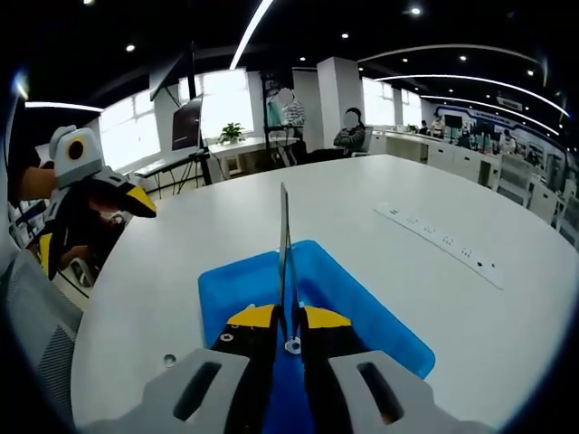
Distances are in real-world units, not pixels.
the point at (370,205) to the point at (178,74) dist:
4681 mm
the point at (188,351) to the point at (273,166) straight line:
2137 mm
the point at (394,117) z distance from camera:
4538 mm
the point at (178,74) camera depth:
2677 mm
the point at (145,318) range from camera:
158 mm
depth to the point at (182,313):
174 mm
